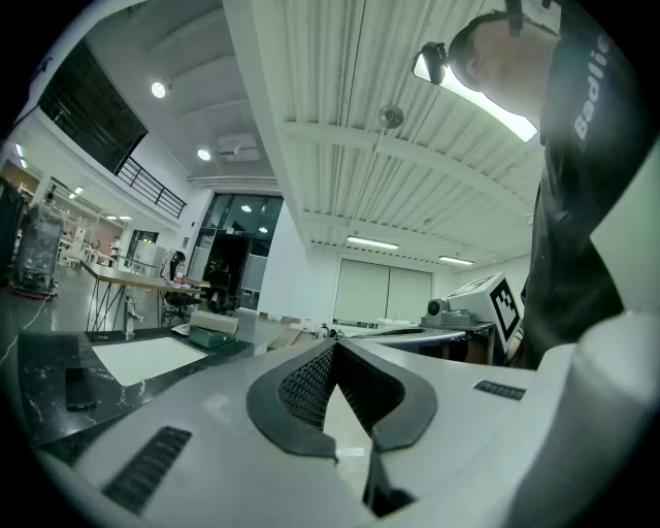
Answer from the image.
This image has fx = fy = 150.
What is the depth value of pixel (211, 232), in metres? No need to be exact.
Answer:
4.93 metres from the camera.
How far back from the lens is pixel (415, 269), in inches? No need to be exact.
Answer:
It's roughly 202 inches from the lens.
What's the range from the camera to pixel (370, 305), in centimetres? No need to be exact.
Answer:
Estimated at 482 centimetres.
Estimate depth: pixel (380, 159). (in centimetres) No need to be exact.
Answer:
162 centimetres from the camera.
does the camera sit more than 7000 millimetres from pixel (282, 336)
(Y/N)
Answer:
N.
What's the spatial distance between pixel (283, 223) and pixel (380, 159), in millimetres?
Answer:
Roughly 4087 millimetres in a straight line.
